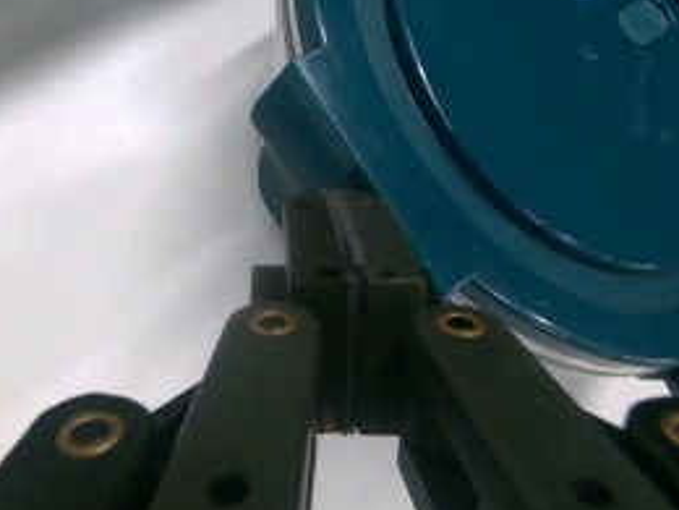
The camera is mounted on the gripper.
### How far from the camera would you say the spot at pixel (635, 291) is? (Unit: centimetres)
12.3 cm.

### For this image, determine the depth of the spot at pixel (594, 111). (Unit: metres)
0.127 m.

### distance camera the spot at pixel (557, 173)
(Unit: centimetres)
11.1 cm.

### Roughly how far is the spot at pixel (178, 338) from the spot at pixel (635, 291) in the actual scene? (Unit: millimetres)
107 mm.

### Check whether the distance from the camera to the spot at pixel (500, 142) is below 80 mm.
No.

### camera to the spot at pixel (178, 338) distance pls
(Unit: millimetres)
144 mm.

